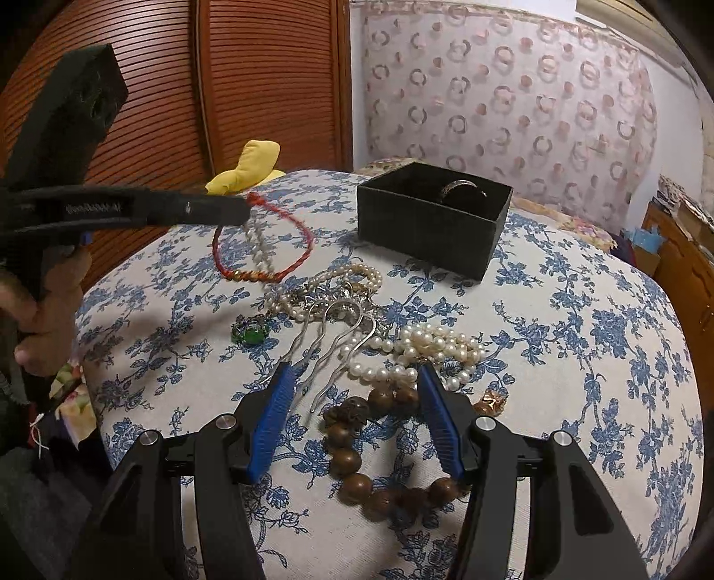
In camera coordinates, the spot at pixel (427, 170) has a depth of thirty centimetres.
The spot at pixel (197, 481) has a depth from the camera of five centimetres.
A string stretched from the spot at pixel (263, 507) to the spot at pixel (466, 509) would measure ten centimetres.
In this image, the depth of the spot at pixel (370, 490) is roughly ten centimetres.
A straight line from the spot at pixel (232, 363) to the spot at pixel (427, 170) would be thirty centimetres long.
Taking depth into account, the spot at pixel (370, 490) and the spot at pixel (224, 85) are one hundred five centimetres apart.
The distance between the lens and the spot at pixel (263, 507) is ten centimetres.
